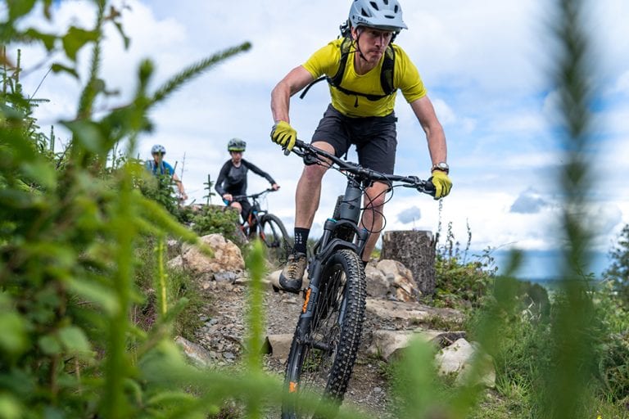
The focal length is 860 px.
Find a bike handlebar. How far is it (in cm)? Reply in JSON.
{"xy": [358, 169], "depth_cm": 374.8}
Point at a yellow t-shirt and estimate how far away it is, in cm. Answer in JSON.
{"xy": [365, 81], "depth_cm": 441.3}
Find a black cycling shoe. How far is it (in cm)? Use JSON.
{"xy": [293, 272], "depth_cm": 445.8}
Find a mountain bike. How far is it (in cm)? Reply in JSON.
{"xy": [333, 295], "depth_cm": 391.7}
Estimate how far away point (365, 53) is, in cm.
427.2
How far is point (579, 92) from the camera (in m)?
1.574
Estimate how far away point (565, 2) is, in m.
1.579
